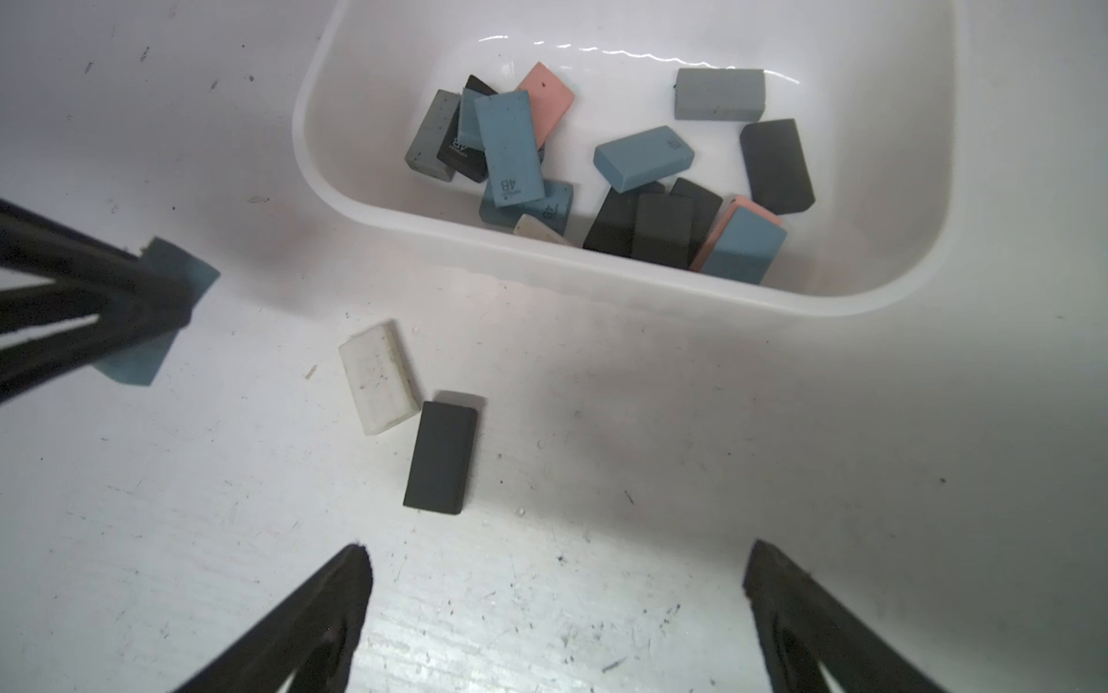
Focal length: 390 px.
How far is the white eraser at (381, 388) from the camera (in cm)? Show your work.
Real span ≈ 4.7 cm
Edge pixels: (364, 331), (393, 425)
Apparent span = sqrt((393 - 364)^2 + (425 - 331)^2) = 98 px
Distance from the camera = focal length * real span / apparent span = 390 * 4.7 / 98 = 18.7 cm
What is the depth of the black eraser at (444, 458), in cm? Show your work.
Real span ≈ 2.6 cm
Edge pixels: (414, 452), (470, 463)
Apparent span = sqrt((470 - 414)^2 + (463 - 452)^2) = 57 px
Distance from the camera = focal length * real span / apparent span = 390 * 2.6 / 57 = 17.8 cm
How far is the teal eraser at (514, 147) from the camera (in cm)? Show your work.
Real span ≈ 2.4 cm
Edge pixels: (485, 153), (536, 144)
Apparent span = sqrt((536 - 485)^2 + (153 - 144)^2) = 52 px
Distance from the camera = focal length * real span / apparent span = 390 * 2.4 / 52 = 18.0 cm
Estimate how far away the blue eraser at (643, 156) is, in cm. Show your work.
Real span ≈ 2.6 cm
Edge pixels: (635, 133), (652, 181)
Apparent span = sqrt((652 - 635)^2 + (181 - 133)^2) = 51 px
Distance from the camera = focal length * real span / apparent span = 390 * 2.6 / 51 = 19.9 cm
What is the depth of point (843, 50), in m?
0.19
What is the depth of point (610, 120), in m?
0.22
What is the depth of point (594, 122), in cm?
21.8
